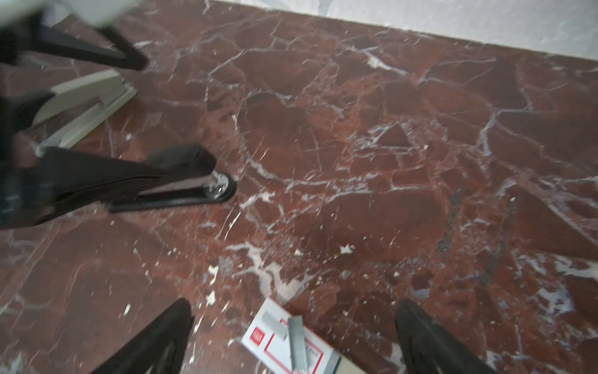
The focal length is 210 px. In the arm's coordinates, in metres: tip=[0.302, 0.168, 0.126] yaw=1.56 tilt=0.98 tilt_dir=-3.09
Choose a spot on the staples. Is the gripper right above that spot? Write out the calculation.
Staples: at (296, 343)
Going straight down, the gripper lands at: (300, 311)
Offset right in the picture ≈ -0.002 m
Offset up in the picture ≈ -0.023 m
Picture right, in the arm's axes = (cos(yaw), sin(yaw)) = (cos(1.56), sin(1.56)) = (0.011, 1.000)
Picture up, in the arm's axes = (-sin(yaw), cos(yaw)) = (-1.000, 0.011)
Move = offset right * picture right + offset up * picture up = -0.002 * (0.011, 1.000) + (-0.023) * (-1.000, 0.011) = (0.023, -0.002) m
New position = tip + move = (0.302, 0.168) + (0.023, -0.002) = (0.325, 0.166) m
Length of the move = sqrt(0.023^2 + (-0.002)^2) = 0.023 m
Lined up (within 0.02 m)? 0.023 >= 0.02, so no
